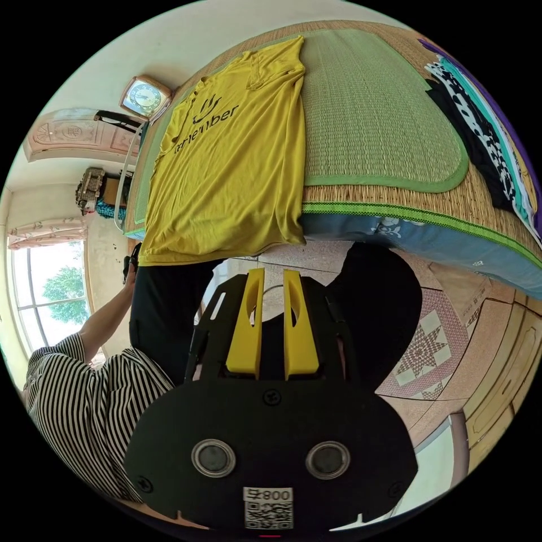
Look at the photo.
The camera sees point (281,250) at a depth of 832 mm.
Measured from the camera, point (161,366) is 239 mm away.
Of point (217,148) and point (328,226), the more distant from the viewpoint is point (217,148).
Of point (319,272) and point (355,390), nearest the camera position is point (355,390).
From where the picture was taken, point (170,274) is about 362 mm away.
The actual distance between point (281,250) and point (161,366) is close to 721 mm.
